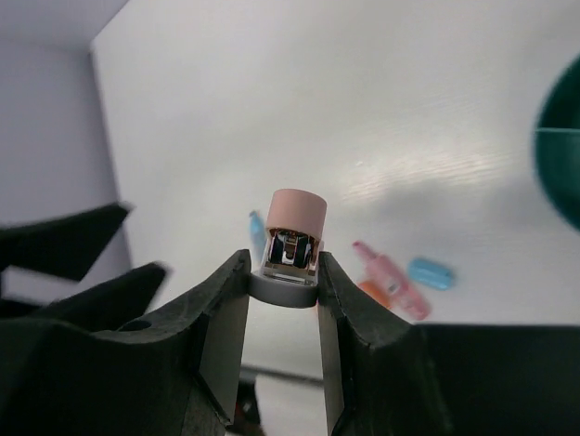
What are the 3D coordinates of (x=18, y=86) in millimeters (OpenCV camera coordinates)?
(-563, -271, 755)

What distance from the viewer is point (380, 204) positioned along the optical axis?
1.376ft

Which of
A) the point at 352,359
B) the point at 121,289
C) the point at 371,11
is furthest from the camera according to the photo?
the point at 371,11

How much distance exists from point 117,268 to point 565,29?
87.5 cm

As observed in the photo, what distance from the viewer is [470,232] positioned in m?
0.36

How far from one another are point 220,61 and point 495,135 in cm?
40.9

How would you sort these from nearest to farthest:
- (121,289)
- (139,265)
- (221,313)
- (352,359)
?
(352,359) < (221,313) < (121,289) < (139,265)

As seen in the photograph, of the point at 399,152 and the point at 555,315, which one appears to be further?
the point at 399,152

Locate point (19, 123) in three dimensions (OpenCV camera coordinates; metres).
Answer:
(-0.553, -0.194, 0.747)

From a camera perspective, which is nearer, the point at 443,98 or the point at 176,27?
the point at 443,98

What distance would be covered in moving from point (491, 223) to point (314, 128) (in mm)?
235

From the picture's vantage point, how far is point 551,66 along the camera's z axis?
300mm

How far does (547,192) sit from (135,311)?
27.6 centimetres

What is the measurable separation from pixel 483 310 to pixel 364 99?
25.9 centimetres

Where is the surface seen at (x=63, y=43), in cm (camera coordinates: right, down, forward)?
(-50.5, -38.9, 80.9)

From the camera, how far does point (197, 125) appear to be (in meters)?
0.61

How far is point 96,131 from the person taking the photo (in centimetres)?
85.9

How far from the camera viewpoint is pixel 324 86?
0.45 metres

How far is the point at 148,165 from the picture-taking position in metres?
0.73

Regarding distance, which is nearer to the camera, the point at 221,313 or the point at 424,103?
the point at 221,313

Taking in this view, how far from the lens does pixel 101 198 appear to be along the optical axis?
2.770ft

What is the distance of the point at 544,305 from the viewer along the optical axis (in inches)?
12.87

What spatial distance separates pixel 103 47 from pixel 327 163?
0.64 metres
